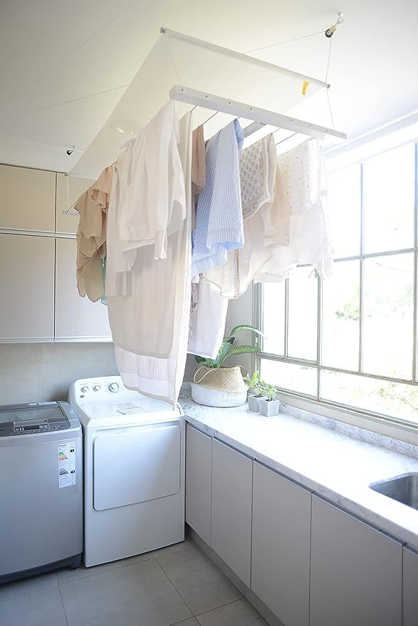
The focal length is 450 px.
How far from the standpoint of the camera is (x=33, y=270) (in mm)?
2855

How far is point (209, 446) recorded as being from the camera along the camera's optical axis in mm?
2662

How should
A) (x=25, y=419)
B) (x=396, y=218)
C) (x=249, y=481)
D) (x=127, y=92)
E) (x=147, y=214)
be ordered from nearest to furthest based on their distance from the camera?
(x=147, y=214)
(x=127, y=92)
(x=249, y=481)
(x=25, y=419)
(x=396, y=218)

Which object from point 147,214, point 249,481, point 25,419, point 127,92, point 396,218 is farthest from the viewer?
point 396,218

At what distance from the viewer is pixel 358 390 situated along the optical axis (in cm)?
497

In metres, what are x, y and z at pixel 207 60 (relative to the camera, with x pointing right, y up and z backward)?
(0.00, 0.75, -1.32)

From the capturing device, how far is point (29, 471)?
250cm

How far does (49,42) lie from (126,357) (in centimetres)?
119

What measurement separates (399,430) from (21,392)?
2.43 meters

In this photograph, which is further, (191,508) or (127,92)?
(191,508)

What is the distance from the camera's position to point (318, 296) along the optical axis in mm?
2797

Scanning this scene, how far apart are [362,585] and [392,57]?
1.93 meters

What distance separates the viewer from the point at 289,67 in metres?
1.77

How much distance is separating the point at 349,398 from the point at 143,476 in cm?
137

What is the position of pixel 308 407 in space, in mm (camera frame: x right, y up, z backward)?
(626, -595, -2799)

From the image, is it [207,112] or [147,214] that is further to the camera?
[207,112]

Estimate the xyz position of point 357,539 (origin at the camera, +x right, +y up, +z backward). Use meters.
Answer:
(0.53, -0.80, -1.58)

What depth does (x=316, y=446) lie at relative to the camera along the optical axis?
88.7 inches

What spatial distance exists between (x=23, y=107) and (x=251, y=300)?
6.48ft

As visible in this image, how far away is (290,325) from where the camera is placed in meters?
3.12

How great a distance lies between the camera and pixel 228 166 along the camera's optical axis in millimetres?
1274

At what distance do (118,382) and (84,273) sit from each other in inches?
49.8

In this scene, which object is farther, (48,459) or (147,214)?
(48,459)
